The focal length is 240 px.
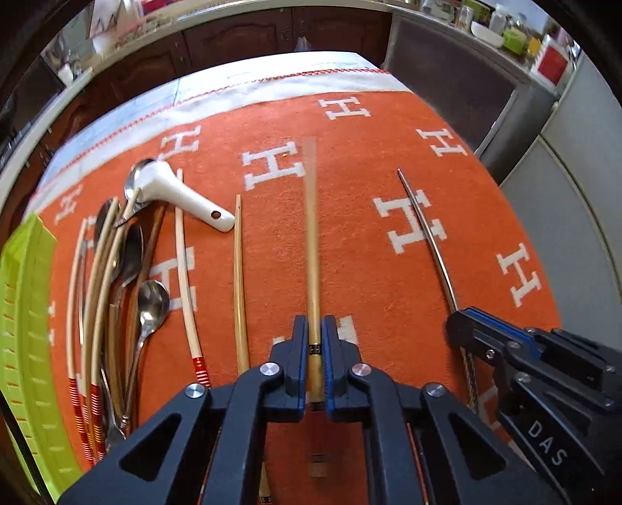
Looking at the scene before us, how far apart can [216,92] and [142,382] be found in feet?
1.05

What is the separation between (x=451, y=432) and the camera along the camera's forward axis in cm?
4.5

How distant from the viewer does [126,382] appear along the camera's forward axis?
105 mm

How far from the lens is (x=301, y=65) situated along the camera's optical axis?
0.27 meters

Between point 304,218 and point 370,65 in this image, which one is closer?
point 304,218

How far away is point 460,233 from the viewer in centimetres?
15.3

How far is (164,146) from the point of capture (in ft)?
0.62

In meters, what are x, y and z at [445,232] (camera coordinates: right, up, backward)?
(0.099, 0.022, -0.153)

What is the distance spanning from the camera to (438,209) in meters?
0.16

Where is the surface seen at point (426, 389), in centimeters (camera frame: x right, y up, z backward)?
(3.9, -4.1, -6.4)

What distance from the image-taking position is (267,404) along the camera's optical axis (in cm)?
6.7

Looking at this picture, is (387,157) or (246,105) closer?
(387,157)

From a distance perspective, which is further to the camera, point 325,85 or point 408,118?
point 325,85

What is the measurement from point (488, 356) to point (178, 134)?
31.1 cm

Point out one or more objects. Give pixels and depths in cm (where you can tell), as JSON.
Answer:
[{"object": "lime green tray", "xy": [27, 310]}, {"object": "loose bamboo chopstick", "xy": [239, 280], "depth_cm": 13.5}, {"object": "tan wooden chopstick", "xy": [311, 248], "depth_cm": 13.7}, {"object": "orange cloth", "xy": [350, 241], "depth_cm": 14.9}, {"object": "white ceramic spoon", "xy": [175, 194], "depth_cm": 14.7}]

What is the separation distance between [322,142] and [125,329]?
21.1 cm

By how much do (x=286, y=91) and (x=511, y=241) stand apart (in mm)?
283

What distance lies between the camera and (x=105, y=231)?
0.411ft
